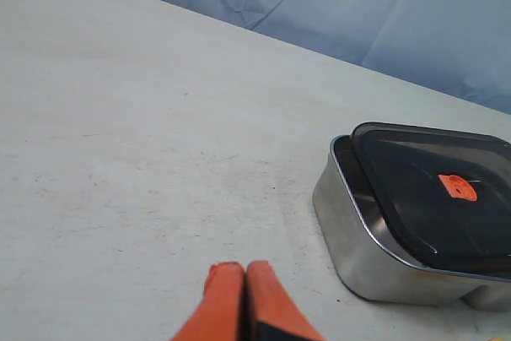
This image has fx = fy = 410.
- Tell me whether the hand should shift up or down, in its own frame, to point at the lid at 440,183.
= down
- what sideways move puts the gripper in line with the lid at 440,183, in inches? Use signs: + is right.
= 6.0
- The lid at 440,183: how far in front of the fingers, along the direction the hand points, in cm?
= 19.9
